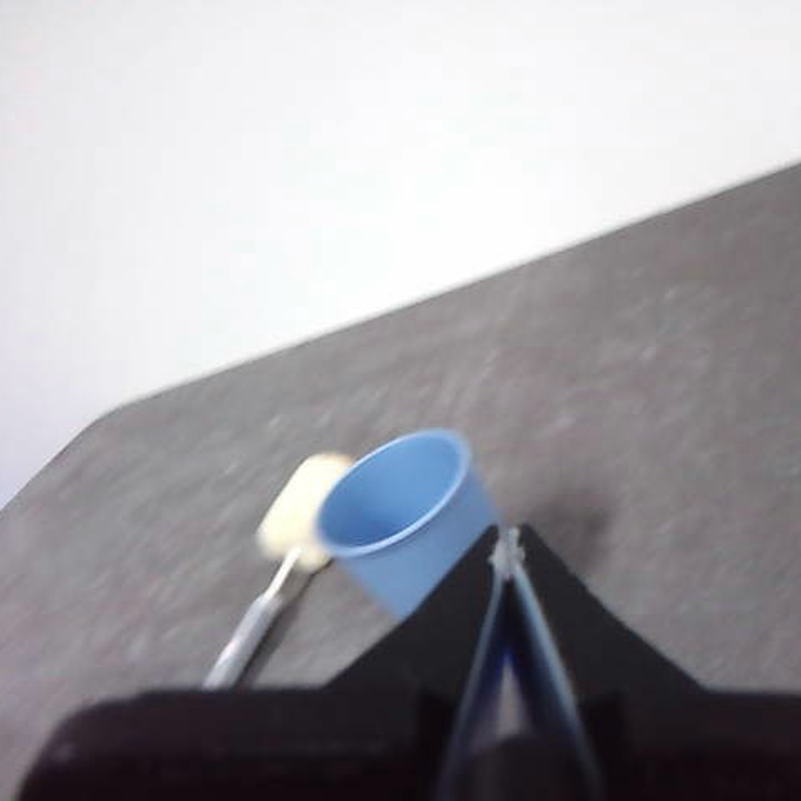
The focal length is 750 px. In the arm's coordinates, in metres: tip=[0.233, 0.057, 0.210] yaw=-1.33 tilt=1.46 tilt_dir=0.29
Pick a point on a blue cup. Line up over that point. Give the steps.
Blue cup: pixel (431, 521)
Spot straight below the gripper: below the picture
Offset right in the picture: about -0.073 m
Offset up in the picture: about 0.151 m
Picture right, in the arm's axes = (cos(yaw), sin(yaw)) = (cos(-1.33), sin(-1.33)) = (0.238, -0.971)
Picture up, in the arm's axes = (-sin(yaw), cos(yaw)) = (0.971, 0.238)
Move = offset right * picture right + offset up * picture up = -0.073 * (0.238, -0.971) + 0.151 * (0.971, 0.238) = (0.129, 0.107) m
New position = tip + move = (0.233, 0.057) + (0.129, 0.107) = (0.362, 0.164) m
Length of the move = sqrt(0.129^2 + 0.107^2) = 0.168 m
Lined up already (within 0.02 m)? 0.168 >= 0.02, so no
